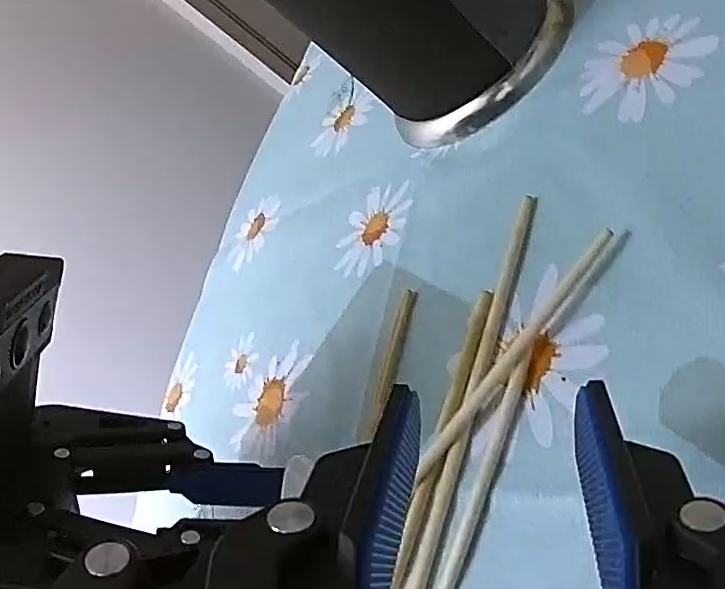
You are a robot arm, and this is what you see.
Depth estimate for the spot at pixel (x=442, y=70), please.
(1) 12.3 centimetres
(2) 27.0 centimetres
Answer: 2
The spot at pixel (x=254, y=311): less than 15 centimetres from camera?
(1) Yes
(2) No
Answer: 2
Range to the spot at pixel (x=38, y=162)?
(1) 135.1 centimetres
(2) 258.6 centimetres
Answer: 1
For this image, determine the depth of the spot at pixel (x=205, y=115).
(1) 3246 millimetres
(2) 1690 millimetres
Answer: 2
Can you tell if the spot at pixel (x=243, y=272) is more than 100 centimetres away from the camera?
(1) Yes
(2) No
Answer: 2
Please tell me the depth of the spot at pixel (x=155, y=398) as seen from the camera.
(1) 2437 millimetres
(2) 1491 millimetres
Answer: 2
